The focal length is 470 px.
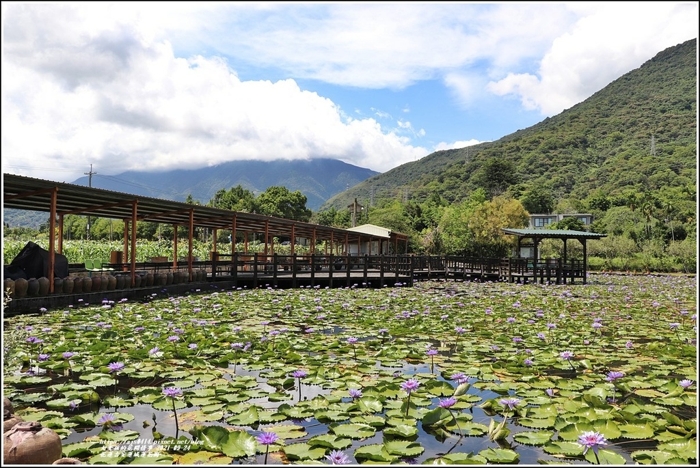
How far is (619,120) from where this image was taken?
227 ft

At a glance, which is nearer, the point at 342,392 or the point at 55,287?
the point at 342,392

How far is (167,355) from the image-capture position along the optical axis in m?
4.91

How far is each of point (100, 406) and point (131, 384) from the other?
1.90ft

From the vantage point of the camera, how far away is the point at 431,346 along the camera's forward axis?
5332 millimetres

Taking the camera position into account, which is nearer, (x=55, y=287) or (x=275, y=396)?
(x=275, y=396)

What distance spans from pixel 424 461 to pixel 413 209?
61.7 meters

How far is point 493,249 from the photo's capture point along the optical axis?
119ft

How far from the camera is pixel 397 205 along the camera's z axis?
64.6 meters

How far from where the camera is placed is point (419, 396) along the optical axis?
3648 millimetres

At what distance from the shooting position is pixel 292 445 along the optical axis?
2.66m

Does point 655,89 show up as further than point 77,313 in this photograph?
Yes

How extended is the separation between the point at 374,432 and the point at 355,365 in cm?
183

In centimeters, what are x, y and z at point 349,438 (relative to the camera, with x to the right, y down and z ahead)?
(0, 122, 281)

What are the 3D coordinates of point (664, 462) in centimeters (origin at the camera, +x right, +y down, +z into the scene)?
(165, 120, 247)

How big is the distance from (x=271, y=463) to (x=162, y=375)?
83.2 inches

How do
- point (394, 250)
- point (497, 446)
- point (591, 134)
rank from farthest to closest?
point (591, 134), point (394, 250), point (497, 446)

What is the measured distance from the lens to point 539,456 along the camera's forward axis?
8.82ft

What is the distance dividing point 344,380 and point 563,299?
366 inches

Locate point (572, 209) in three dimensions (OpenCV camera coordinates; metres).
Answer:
(28.44, -3.15, 60.19)

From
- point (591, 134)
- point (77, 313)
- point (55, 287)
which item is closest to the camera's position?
point (77, 313)

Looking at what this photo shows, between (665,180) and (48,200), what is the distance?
57800 millimetres

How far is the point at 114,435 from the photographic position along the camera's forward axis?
2.77 metres
